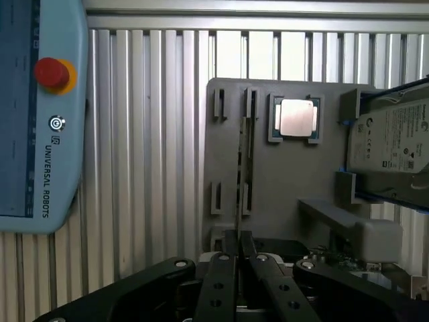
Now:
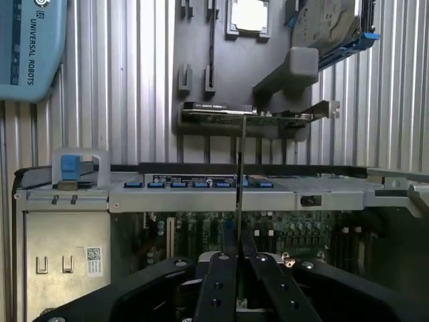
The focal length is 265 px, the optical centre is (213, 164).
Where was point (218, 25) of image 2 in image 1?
[258, 129]
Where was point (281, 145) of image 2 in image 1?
hidden
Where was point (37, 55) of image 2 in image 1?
[52, 185]
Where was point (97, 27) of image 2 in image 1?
[118, 136]
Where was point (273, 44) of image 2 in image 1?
[323, 148]
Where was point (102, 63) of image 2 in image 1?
[124, 176]
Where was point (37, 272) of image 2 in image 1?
out of view
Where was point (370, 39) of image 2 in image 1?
out of view
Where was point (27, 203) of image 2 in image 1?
out of view
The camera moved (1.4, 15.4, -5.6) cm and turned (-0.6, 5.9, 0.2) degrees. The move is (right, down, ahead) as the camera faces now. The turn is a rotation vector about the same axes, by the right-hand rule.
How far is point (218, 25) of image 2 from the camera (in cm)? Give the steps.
Same point in image 1: (258, 129)
Lens distortion: small
Without the rotation = (258, 129) rotated by (0.6, -5.9, -0.2) degrees = (230, 126)
Disparity in y = 126 − 25 = 101 px
Pixels from centre = 126 − 164 = -38 px
Depth = (focal length × move down − pixels from centre × move ahead) ÷ disparity = (265 × 15.4 − (-38) × (-5.6)) ÷ 101 = (4081 − 212.8) ÷ 101 = 3868.2 ÷ 101 = 38.3 cm
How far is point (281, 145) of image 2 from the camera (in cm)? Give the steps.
Same point in image 1: hidden, so can't triangulate
Depth ≈ 40.7 cm
